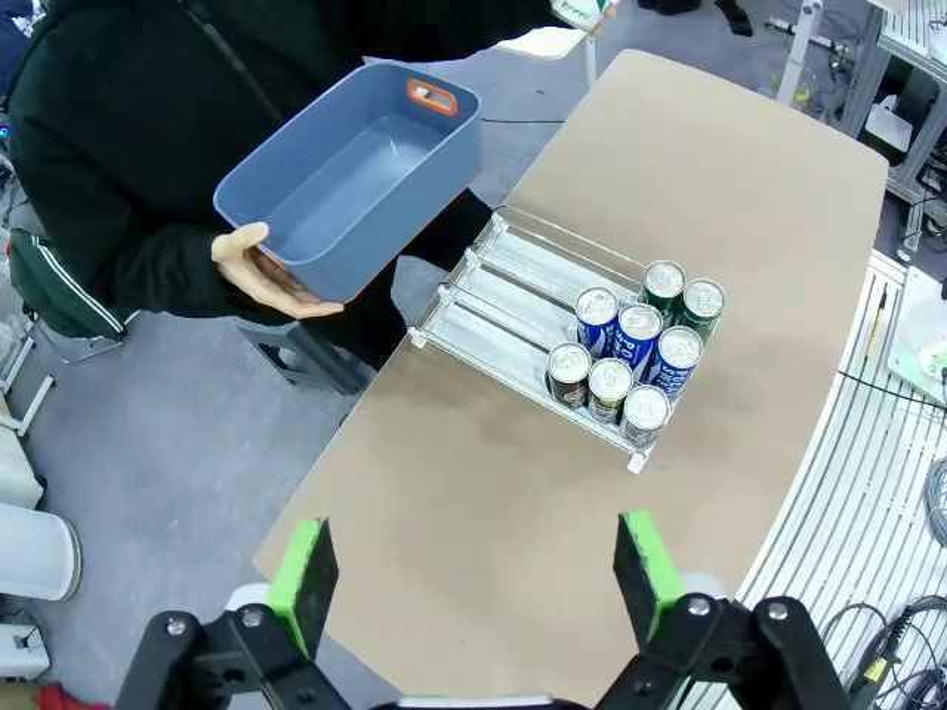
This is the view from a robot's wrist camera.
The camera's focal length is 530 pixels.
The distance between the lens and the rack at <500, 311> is 78.0 cm.
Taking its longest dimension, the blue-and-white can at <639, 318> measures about 7.4 cm.
